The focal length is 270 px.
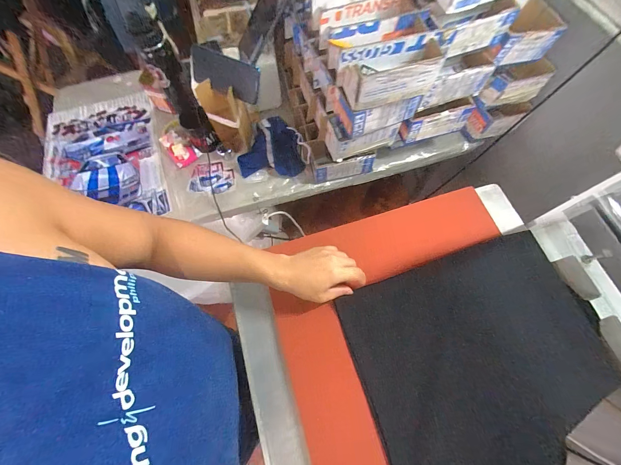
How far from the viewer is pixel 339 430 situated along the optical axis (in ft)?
1.457

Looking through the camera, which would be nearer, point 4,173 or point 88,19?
point 4,173

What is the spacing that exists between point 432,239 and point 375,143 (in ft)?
0.870

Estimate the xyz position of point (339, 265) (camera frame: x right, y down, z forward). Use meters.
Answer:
(0.046, 0.053, 0.426)

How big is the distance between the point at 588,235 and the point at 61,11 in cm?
306.5

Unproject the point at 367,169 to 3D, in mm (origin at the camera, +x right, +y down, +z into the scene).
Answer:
(152, -168, 712)

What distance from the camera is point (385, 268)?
1.741 feet

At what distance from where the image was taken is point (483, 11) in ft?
1.708

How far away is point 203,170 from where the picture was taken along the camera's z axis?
0.764 metres

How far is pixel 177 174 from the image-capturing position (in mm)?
766

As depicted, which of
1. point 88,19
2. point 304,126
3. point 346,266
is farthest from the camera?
point 88,19

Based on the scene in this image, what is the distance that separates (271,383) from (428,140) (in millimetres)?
722

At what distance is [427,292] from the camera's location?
20.42 inches

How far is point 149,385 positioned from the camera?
0.823 ft

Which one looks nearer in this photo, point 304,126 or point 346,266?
point 346,266

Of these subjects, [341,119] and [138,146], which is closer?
[341,119]

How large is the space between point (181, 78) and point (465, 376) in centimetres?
92.2

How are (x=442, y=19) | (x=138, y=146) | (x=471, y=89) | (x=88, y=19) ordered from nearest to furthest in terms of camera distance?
1. (x=442, y=19)
2. (x=471, y=89)
3. (x=138, y=146)
4. (x=88, y=19)

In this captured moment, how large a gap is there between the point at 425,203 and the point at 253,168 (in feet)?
1.522

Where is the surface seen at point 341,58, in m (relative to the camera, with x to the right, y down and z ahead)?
(0.054, -0.301, 0.464)

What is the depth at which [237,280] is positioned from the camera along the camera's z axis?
43.1 centimetres

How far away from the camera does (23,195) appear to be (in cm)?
22.0

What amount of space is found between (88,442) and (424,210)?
0.550 m
